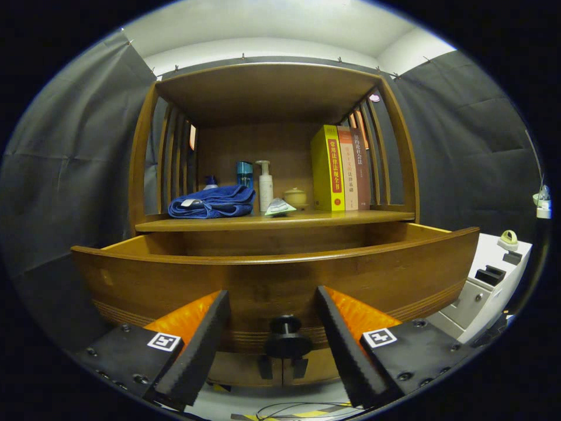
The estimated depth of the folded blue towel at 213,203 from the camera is 38 cm.
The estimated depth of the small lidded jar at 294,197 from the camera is 58 cm.
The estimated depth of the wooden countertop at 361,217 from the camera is 32 cm.
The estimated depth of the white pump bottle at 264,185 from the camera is 60 cm.
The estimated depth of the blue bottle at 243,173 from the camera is 58 cm.
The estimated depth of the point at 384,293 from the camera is 15 cm.
